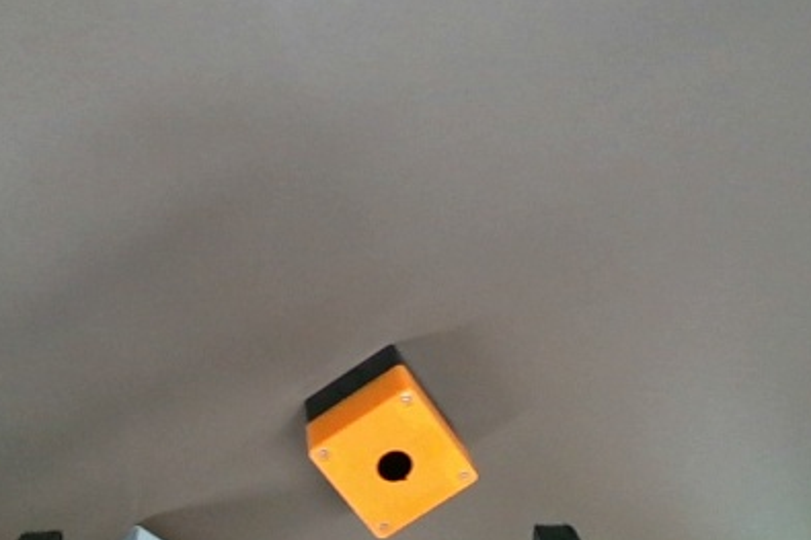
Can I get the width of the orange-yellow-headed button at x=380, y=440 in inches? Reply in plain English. The width across the orange-yellow-headed button at x=380, y=440 works out to 3.0 inches.
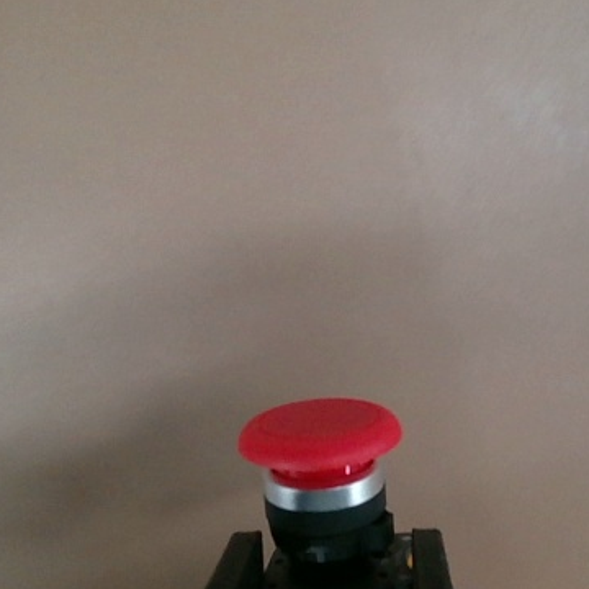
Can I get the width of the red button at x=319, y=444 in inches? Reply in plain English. The width across the red button at x=319, y=444 works out to 1.4 inches.
